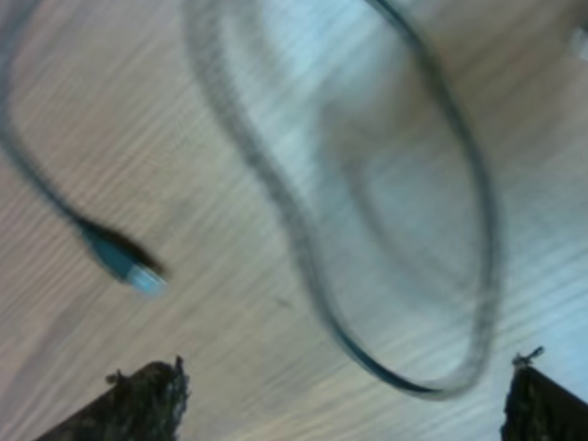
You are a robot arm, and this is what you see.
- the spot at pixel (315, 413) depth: 0.257 m.
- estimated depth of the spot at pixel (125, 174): 0.226 m.
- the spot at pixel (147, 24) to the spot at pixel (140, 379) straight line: 0.159 m.
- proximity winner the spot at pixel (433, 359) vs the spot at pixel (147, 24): The spot at pixel (147, 24).
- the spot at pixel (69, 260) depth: 0.254 m.
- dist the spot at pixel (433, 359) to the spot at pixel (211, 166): 0.144 m.
